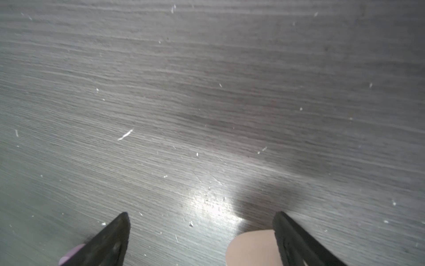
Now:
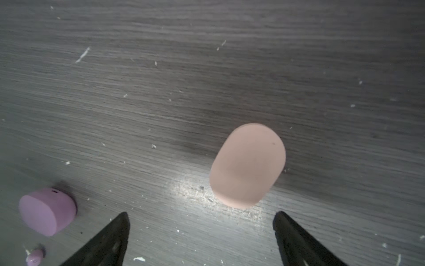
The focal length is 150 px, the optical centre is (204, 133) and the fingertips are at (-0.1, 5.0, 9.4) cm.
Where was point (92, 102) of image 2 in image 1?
[132, 176]
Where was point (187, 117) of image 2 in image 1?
[225, 205]
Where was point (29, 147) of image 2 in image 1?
[66, 204]
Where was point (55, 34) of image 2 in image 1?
[99, 112]
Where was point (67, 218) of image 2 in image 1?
out of view
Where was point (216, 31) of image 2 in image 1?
[258, 138]
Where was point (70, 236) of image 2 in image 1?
out of view
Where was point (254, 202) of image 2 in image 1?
out of view
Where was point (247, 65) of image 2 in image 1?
[286, 171]
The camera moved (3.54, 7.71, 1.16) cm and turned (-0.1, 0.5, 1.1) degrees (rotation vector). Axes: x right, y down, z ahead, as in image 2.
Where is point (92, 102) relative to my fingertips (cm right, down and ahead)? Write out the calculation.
Match in image 1: (132, 176)
Lens distortion: small
Without the rotation = (132, 176) rotated by (0.1, -0.5, -1.1) degrees = (131, 177)
Shift in y = 177 - 102 = 75 px
Pixels from centre = 177 - 133 = 44 px
Depth = (focal length * move down - pixels from centre * move ahead) / shift = (150 * 7.71 - 44 * 1.16) / 75 = (1156.5 - 51.04) / 75 = 1105.46 / 75 = 14.7 cm
Right of the camera ≈ -10.9 cm
Down from the camera ≈ -2.9 cm
From the fingertips = (right, down, depth) - fingertips = (-10.9, -2.9, 14.7) - (-0.1, 5.0, 9.4) = (-10.8, -7.9, 5.3) cm
Is that point where the fingertips would close? no
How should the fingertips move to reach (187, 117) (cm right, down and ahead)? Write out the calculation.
Match in image 1: (225, 205)
Lens distortion: small
Without the rotation = (225, 205) rotated by (0.1, -0.5, -1.1) degrees = (225, 204)
Shift in y = 204 - 117 = 87 px
Pixels from centre = 204 - 133 = 71 px
Depth = (focal length * move down - pixels from centre * move ahead) / shift = (150 * 7.71 - 71 * 1.16) / 87 = (1156.5 - 82.36) / 87 = 1074.14 / 87 = 12.3 cm
Right of the camera = (x - centre x) * depth / focal length = (187 - 204) * 12.3 / 150 = -1.4 cm
Down from the camera = (y - centre y) * depth / focal length = (117 - 133) * 12.3 / 150 = -1.3 cm
From the fingertips = (right, down, depth) - fingertips = (-1.4, -1.3, 12.3) - (-0.1, 5.0, 9.4) = (-1.3, -6.3, 2.9) cm
Is that point where the fingertips would close? no
